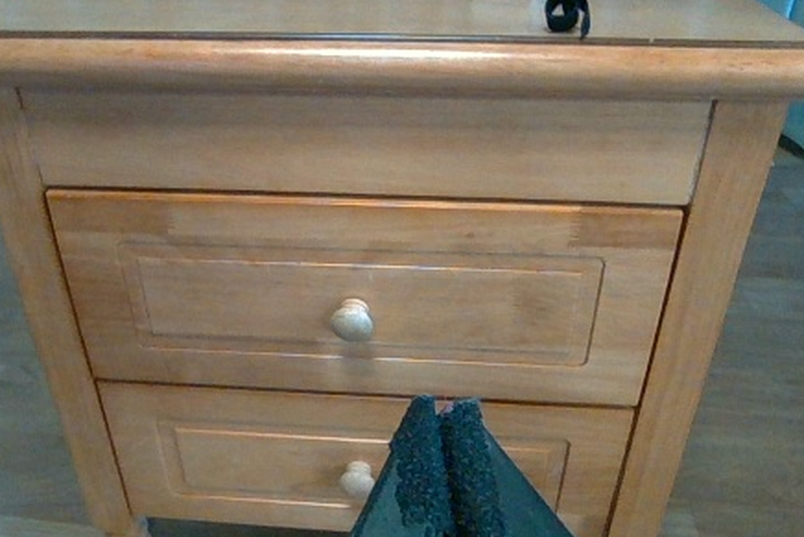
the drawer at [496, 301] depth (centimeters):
45
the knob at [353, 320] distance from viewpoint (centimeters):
44
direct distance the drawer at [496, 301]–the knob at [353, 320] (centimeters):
9
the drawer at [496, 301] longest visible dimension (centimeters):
37
